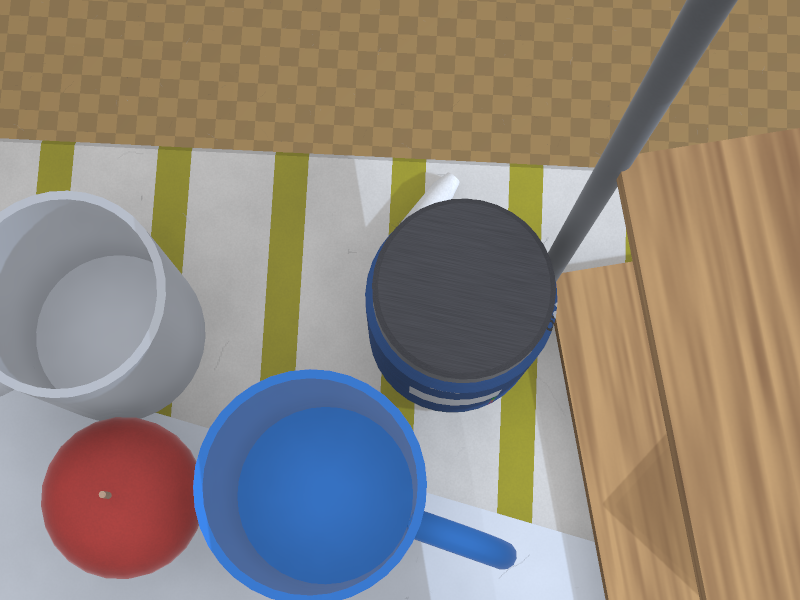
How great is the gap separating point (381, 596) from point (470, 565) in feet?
0.122

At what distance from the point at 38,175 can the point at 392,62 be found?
102.3cm

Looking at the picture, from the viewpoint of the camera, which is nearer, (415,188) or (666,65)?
(666,65)

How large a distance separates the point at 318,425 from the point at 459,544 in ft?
0.364

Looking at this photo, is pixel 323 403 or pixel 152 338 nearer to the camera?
pixel 152 338

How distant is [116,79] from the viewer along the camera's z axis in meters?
1.548

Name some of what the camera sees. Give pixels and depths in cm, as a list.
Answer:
- mug [320, 490]: 53.7 cm

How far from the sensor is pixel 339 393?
48.2cm

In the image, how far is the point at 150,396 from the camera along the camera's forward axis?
51.0 cm

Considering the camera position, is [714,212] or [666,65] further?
[714,212]

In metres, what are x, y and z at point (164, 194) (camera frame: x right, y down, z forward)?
(-0.098, -0.044, 0.563)

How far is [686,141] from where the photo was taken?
1.539 meters

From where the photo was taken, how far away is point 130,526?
1.593ft

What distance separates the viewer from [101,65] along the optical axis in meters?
1.550

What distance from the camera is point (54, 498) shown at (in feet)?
1.613

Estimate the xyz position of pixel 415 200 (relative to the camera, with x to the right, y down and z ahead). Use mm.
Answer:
(6, -41, 563)

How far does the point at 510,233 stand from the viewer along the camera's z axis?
45.7 cm

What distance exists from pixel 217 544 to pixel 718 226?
0.187 metres
